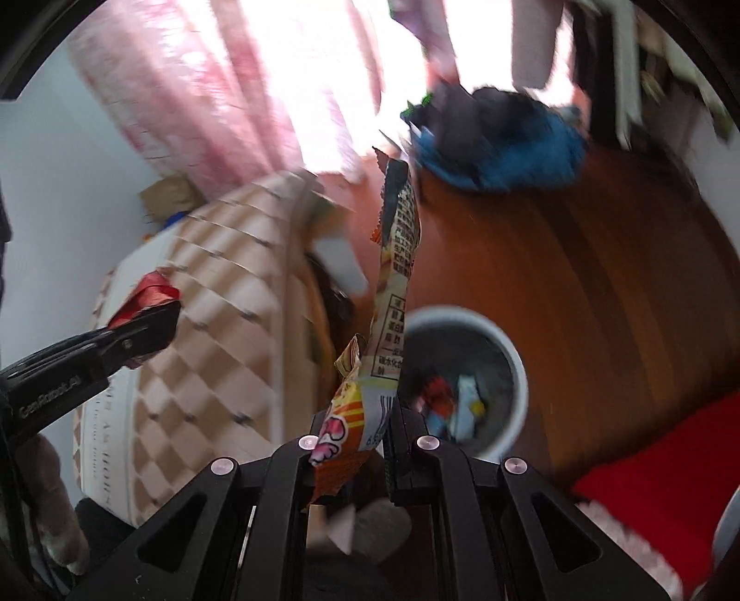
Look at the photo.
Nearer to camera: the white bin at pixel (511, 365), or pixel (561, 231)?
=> white bin at pixel (511, 365)
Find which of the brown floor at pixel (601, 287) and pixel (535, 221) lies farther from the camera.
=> pixel (535, 221)
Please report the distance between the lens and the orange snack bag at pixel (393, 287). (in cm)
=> 8.0
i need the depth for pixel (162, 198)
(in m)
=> 0.938
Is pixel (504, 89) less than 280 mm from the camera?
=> no
